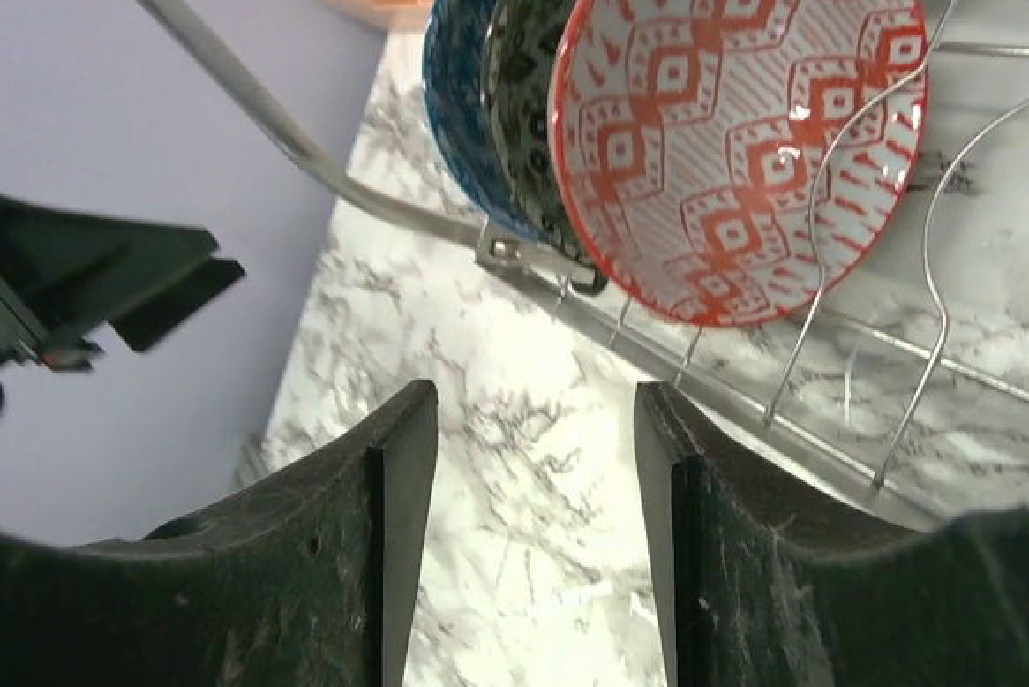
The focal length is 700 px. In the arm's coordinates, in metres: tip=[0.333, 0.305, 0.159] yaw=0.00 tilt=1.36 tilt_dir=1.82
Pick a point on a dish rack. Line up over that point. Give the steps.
Dish rack: at (664, 348)
Where the gripper would land: (857, 456)
Error right in the picture ≈ -0.081 m
Error up in the picture ≈ 0.058 m
Picture right, in the arm's axes = (cos(yaw), sin(yaw)) = (cos(0.00), sin(0.00)) = (1.000, 0.000)
Picture up, in the arm's axes = (-sin(yaw), cos(yaw)) = (0.000, 1.000)
Move = error right × picture right + error up × picture up = -0.081 × (1.000, 0.000) + 0.058 × (0.000, 1.000) = (-0.081, 0.058) m
New position = tip + move = (0.333, 0.305) + (-0.081, 0.058) = (0.252, 0.363) m
Length of the move = √((-0.081)² + 0.058²) = 0.100 m
Lined up already (within 0.02 m)? 0.100 ≥ 0.02, so no
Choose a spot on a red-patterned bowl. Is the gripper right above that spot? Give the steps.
Red-patterned bowl: at (751, 11)
Where the gripper would land: (857, 456)
Error right in the picture ≈ 0.030 m (measured in the arm's xy plane; from this camera angle, the point appears left of the landing spot)
Error up in the picture ≈ 0.121 m
Picture right, in the arm's axes = (cos(yaw), sin(yaw)) = (cos(0.00), sin(0.00)) = (1.000, 0.000)
Picture up, in the arm's axes = (-sin(yaw), cos(yaw)) = (0.000, 1.000)
Move = error right × picture right + error up × picture up = 0.030 × (1.000, 0.000) + 0.121 × (0.000, 1.000) = (0.030, 0.121) m
New position = tip + move = (0.333, 0.305) + (0.030, 0.121) = (0.363, 0.426) m
Length of the move = √(0.030² + 0.121²) = 0.125 m
Lined up (within 0.02 m)? 0.125 ≥ 0.02, so no
